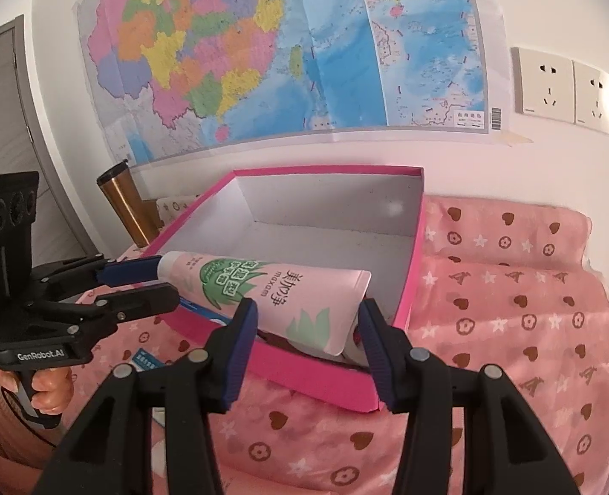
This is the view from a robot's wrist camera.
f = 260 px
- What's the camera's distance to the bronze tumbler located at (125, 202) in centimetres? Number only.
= 46.3
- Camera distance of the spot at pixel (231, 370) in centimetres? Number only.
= 7.3
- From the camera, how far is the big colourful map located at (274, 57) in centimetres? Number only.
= 28.7
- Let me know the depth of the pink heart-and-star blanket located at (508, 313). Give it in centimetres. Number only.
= 21.3
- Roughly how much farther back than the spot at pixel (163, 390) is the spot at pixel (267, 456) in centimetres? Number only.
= 11.3
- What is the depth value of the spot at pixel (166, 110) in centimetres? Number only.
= 41.9
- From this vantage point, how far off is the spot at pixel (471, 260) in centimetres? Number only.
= 30.3
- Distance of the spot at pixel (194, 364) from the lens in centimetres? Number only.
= 7.0
